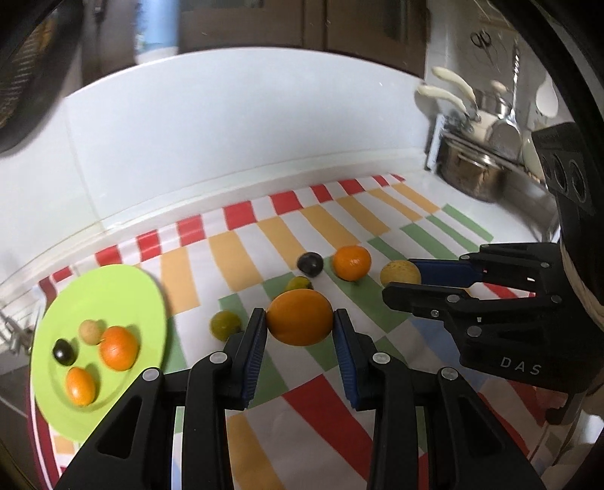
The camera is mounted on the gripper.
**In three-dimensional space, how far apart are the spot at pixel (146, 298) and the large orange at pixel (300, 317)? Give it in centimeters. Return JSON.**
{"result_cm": 17.8}

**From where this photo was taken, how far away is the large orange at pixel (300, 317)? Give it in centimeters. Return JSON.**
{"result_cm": 10.9}

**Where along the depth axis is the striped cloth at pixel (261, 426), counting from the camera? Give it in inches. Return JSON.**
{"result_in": 5.2}

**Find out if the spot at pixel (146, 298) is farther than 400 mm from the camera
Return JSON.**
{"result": false}

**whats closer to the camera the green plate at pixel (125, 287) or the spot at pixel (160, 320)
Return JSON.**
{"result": "spot at pixel (160, 320)"}

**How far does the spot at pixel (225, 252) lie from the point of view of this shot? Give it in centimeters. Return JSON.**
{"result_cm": 27.2}

